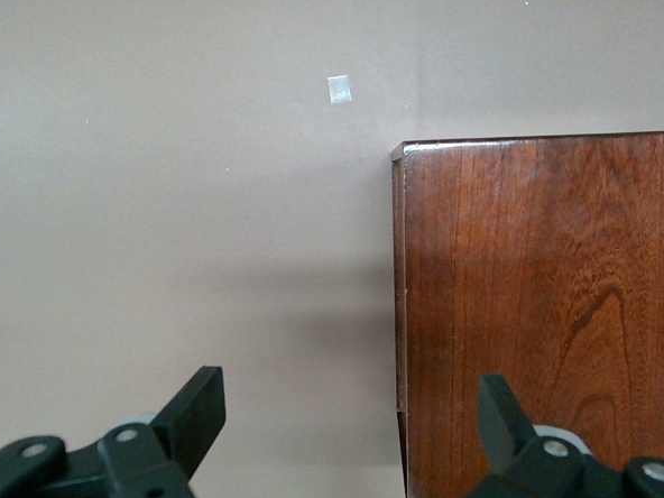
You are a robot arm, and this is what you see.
I'd like to know which is nearer the camera: the box at (549, 316) or point (500, 134).
the box at (549, 316)

camera to the small pale tape square at (341, 90) distance pls
51.0 centimetres

Which has the larger depth value, point (655, 316) or point (643, 97)?
point (643, 97)

Which would the camera see as farther away: point (176, 353) or point (509, 105)?
point (176, 353)

ok so point (129, 223) and point (546, 204), which one is further away from the camera in this shot
point (129, 223)

What's the spatial distance between the box at (549, 316) and the small pale tape square at (341, 90)?
33.8 centimetres

